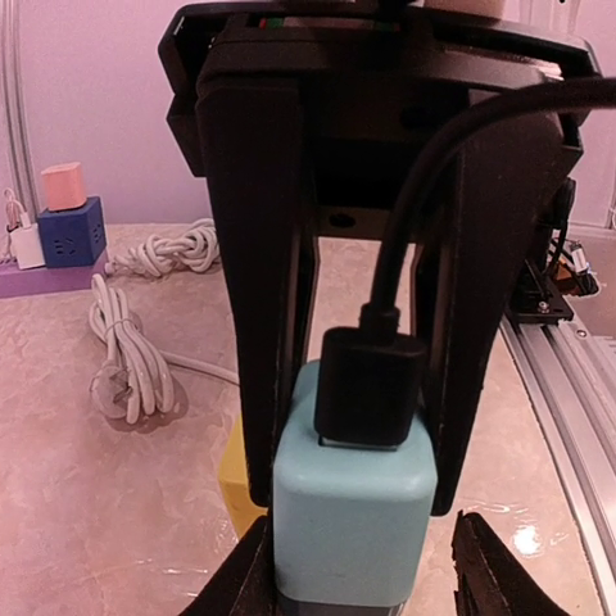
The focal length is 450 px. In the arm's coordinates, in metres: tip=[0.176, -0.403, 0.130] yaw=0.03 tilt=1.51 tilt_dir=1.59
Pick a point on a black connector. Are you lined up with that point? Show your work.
Black connector: at (370, 377)
Going straight down, the gripper lands at: (367, 533)
Error right in the image ≈ -0.001 m
Error up in the image ≈ -0.007 m, after correcting for the viewing angle (in raw pixels, the point is above the landing spot)
Image right, in the arm's axes = (cos(yaw), sin(yaw)) = (cos(0.03), sin(0.03)) = (1.000, 0.030)
Image up, in the arm's axes = (-sin(yaw), cos(yaw)) = (-0.030, 1.000)
Move = error right × image right + error up × image up = -0.001 × (1.000, 0.030) + (-0.007) × (-0.030, 1.000) = (-0.001, -0.007) m
Goal = tip + move = (0.176, -0.403) + (-0.001, -0.007) = (0.175, -0.410) m
Distance to move = √((-0.001)² + (-0.007)²) = 0.007 m
Lined up (within 0.02 m)? 0.007 < 0.02, so yes
